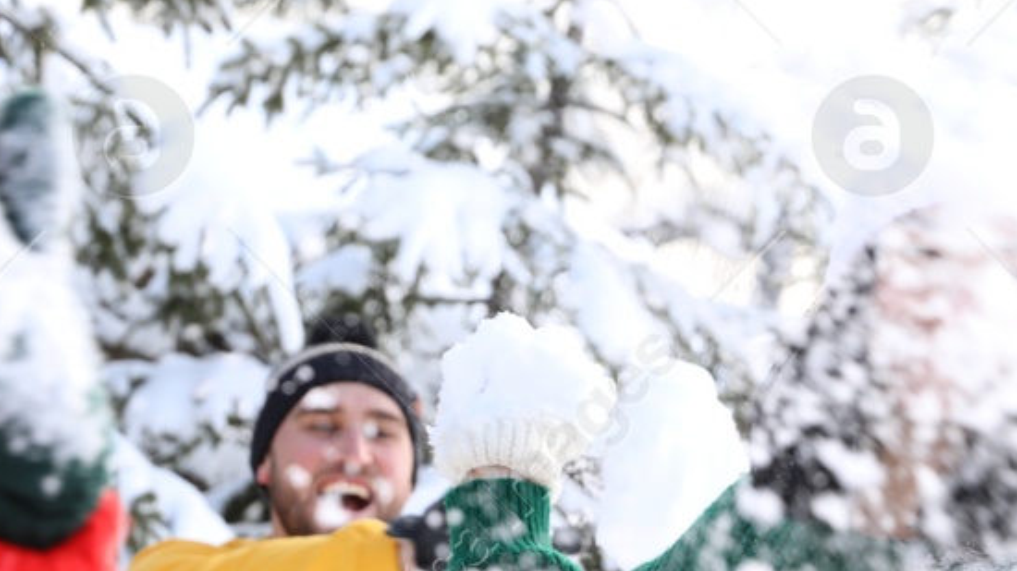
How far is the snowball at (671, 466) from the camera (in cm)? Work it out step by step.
Edges: (595, 537), (730, 409)
Physical size: about 33.2 cm
Apparent size = sqrt((730 - 595)^2 + (537 - 409)^2) = 186 px
Focal length: about 1900 px
Distance = focal length * physical size / apparent size = 1900 * 33.2 / 186 = 339.1 cm
